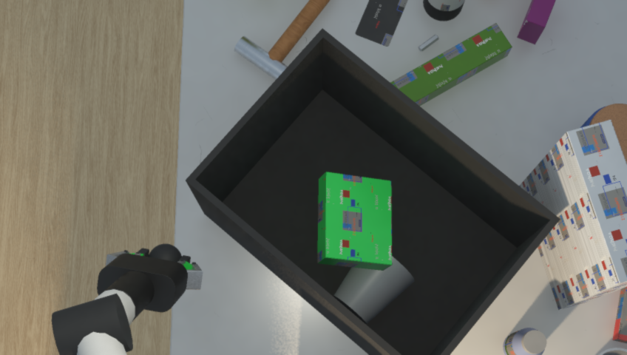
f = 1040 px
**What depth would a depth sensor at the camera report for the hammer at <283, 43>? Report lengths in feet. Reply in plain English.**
The hammer at <283, 43> sits about 5.0 feet away.

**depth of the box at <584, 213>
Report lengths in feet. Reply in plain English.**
About 4.0 feet from the camera.

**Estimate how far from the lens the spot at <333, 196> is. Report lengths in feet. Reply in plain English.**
Close to 4.5 feet.

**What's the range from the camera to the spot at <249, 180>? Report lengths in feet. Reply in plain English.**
Its depth is about 4.9 feet.

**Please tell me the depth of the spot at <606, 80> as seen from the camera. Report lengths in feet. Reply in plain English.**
The depth is 5.0 feet.

